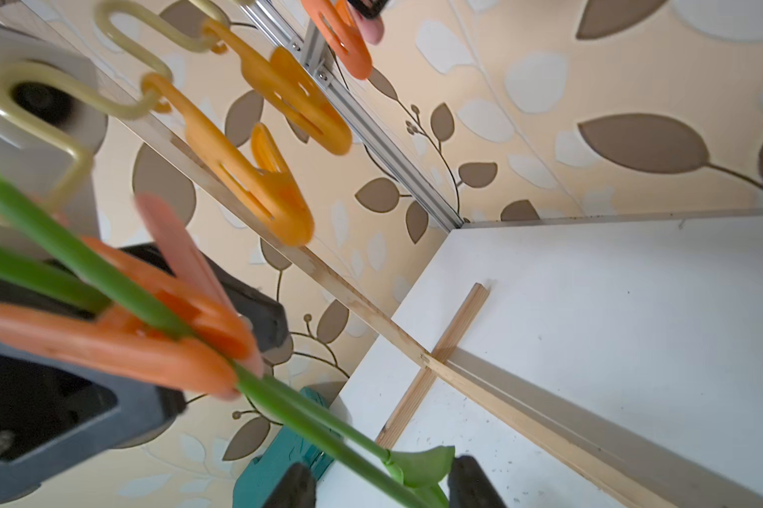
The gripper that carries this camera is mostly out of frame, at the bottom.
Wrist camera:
Distance and direction, both horizontal and vertical, from the gripper's aim to the stem at (710,166) in metres? Format: JSON Count right and down as positive. Answer: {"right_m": 0.284, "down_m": -0.050}
Please state the horizontal and vertical adjustment that aligns the gripper's axis with the orange clothespin at (342,44). Use metres. Format: JSON Positive means right and down. Answer: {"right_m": -0.020, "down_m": -0.121}
How far past the fingertips, in the pointing direction, is the orange clothespin at (342,44) in metres? Format: JSON Answer: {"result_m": 0.166}
Forward distance along the tool axis, fingertips to the stem at (710,166) in metres? Format: JSON Answer: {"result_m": 0.239}
